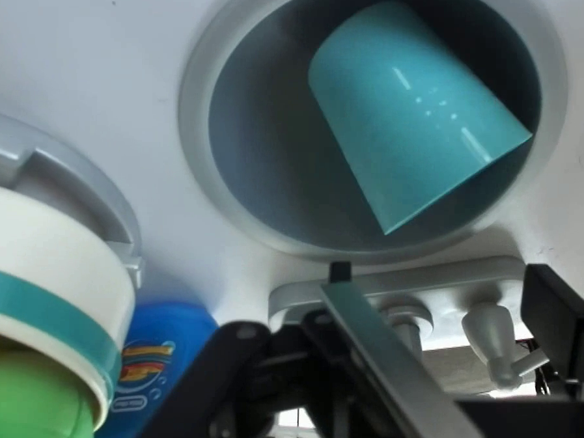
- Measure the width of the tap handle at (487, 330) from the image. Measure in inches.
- 0.9 inches
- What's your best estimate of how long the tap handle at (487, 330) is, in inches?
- 1.9 inches
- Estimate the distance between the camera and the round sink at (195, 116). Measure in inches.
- 7.6 inches
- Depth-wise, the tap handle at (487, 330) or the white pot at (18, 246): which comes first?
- the white pot
